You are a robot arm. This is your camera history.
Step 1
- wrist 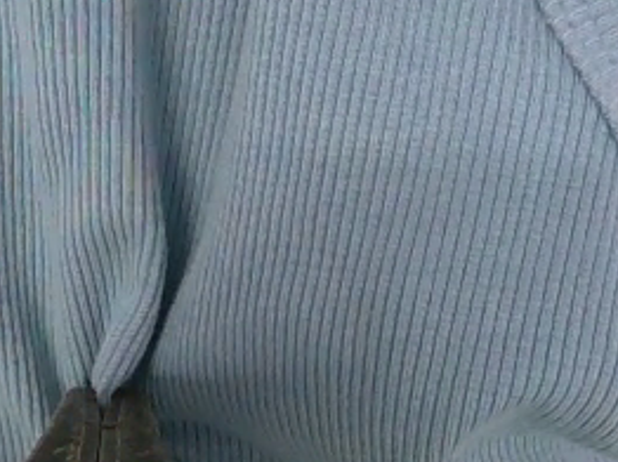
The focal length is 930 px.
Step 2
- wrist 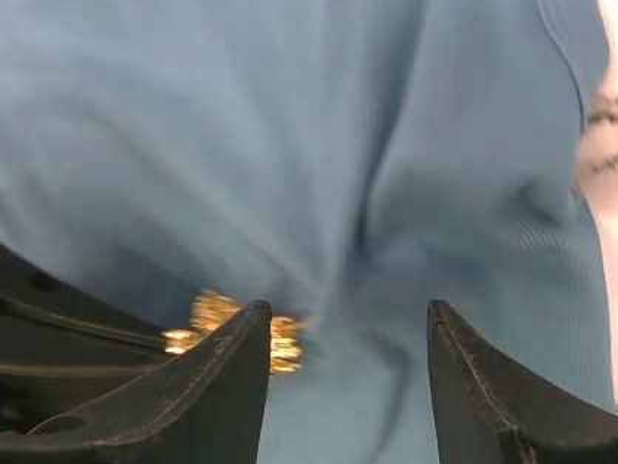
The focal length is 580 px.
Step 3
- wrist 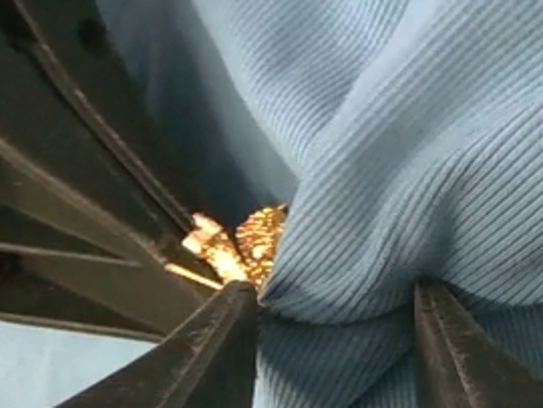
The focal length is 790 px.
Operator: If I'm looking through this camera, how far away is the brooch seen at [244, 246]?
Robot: The estimated depth of the brooch seen at [244, 246] from the camera is 0.169 metres.
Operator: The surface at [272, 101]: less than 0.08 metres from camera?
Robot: no
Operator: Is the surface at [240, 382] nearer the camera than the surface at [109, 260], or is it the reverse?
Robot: Between the surface at [109, 260] and the surface at [240, 382], the nearer to the camera turns out to be the surface at [240, 382].
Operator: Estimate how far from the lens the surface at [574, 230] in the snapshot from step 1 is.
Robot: The estimated depth of the surface at [574, 230] in the snapshot from step 1 from the camera is 0.130 metres.
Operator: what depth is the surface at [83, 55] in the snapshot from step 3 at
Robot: The picture puts the surface at [83, 55] in the snapshot from step 3 at a depth of 0.171 metres.
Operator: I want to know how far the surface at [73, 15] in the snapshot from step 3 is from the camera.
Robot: From where the picture was taken, the surface at [73, 15] in the snapshot from step 3 is about 0.170 metres away.
